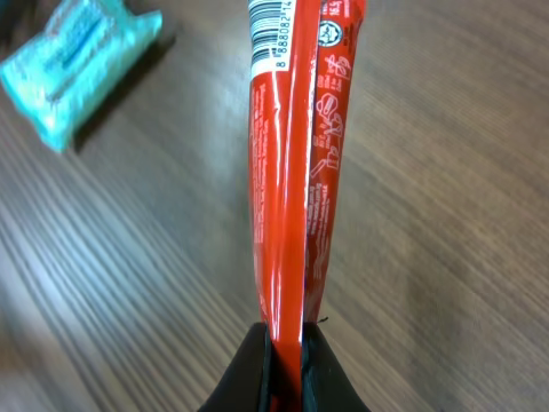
Q: The spot at 245,393: more than 2 cm from the lens or not? Return a boolean.
A: True
Q: The spot at 516,94: more than 10 cm from the lens or not? Return a boolean.
A: True
Q: The spot at 85,90: more than 60 cm from the lens or not? Return a boolean.
A: False
Q: The spot at 225,141: more than 48 cm from the lens or not? Return a boolean.
A: False
Q: The spot at 276,214: more than 4 cm from the lens or not? Return a boolean.
A: True
Q: The spot at 510,191: more than 30 cm from the lens or not? Return a boolean.
A: False
Q: i need the depth for the spot at 307,72
[cm] Number only.
A: 9.2
Q: Give the 3D distance separating the spot at 516,94 and the spot at 85,90. [cm] Number only.
A: 29.2
